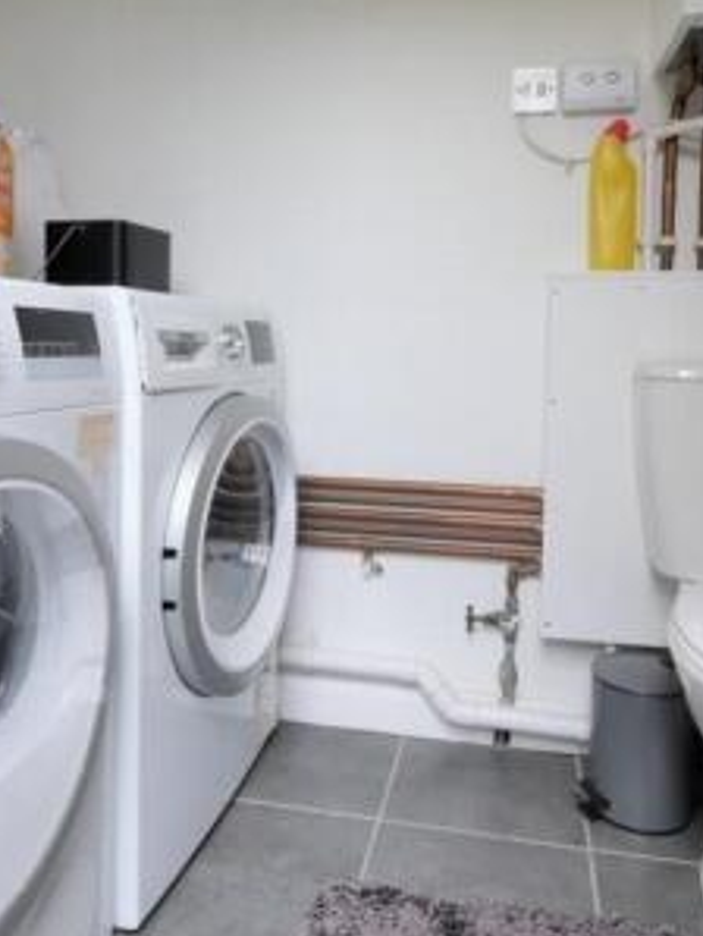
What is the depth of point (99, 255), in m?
1.22
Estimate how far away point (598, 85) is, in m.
1.39
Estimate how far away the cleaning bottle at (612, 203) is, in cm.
134.8
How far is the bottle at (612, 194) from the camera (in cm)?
134.8
